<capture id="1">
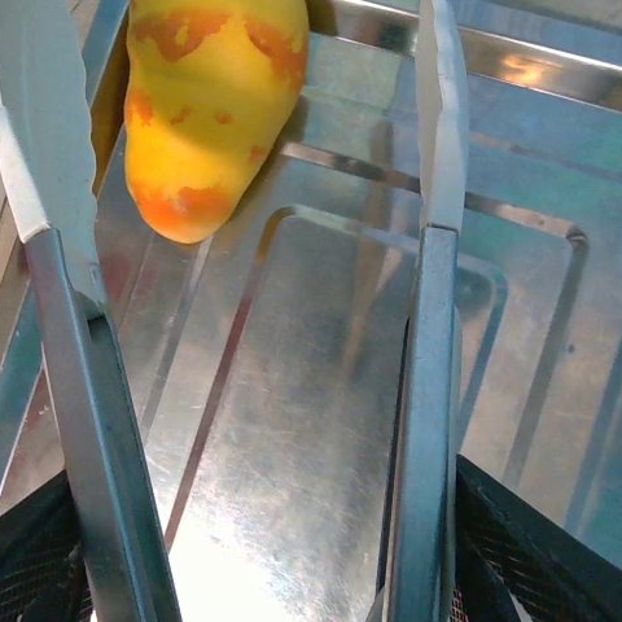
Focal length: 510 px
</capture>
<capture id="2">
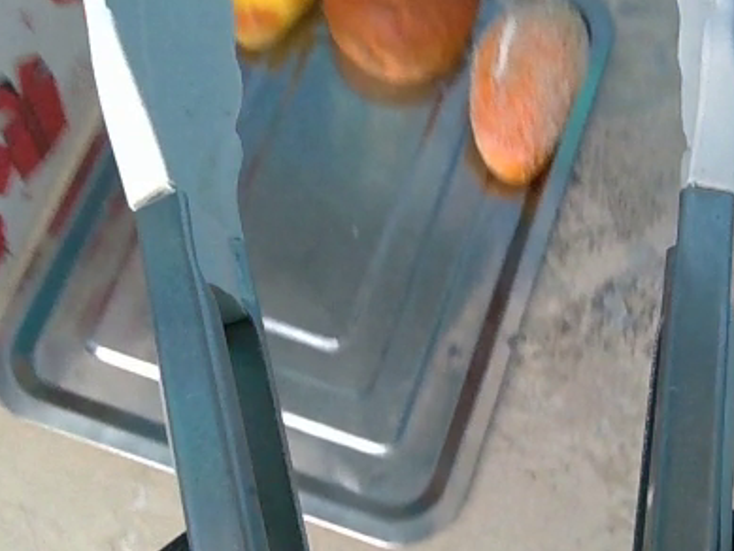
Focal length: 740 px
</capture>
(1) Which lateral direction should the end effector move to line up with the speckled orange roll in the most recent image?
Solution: Right.
